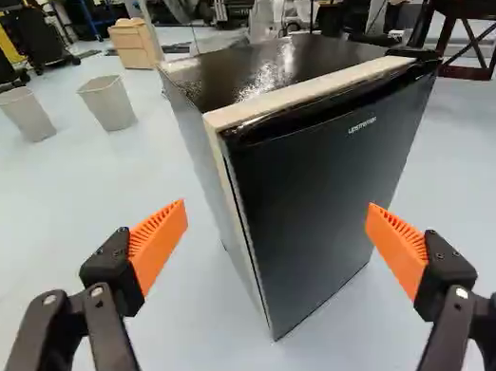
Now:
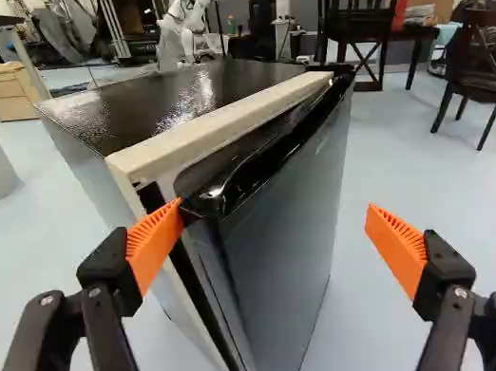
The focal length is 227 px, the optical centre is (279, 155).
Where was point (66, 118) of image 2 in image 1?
[177, 77]
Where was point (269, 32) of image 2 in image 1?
[364, 1]
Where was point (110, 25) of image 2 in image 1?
out of view
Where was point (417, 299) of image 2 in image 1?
on the gripper
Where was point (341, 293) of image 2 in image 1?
[377, 281]
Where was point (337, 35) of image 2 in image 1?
[447, 8]
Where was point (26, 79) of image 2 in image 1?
[145, 34]
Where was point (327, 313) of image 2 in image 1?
[357, 293]
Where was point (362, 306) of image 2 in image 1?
[395, 299]
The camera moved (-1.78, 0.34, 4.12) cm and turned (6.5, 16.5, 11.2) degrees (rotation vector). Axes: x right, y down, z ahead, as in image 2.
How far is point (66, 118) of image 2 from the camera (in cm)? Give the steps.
Same point in image 1: (177, 77)
Lens distortion: small
Without the rotation = (177, 77) rotated by (-6.5, -16.5, -11.2) degrees = (75, 124)
Shift in x = 75 − 66 = 9 px, too small to triangulate
Depth ≈ 32.2 cm
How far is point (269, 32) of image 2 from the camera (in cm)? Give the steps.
Same point in image 1: (364, 1)
Lens distortion: small
Without the rotation = (364, 1) rotated by (-6.5, -16.5, -11.2) degrees = (267, 36)
Shift in y = 36 − 32 = 4 px, too small to triangulate
Depth ≈ 243.7 cm
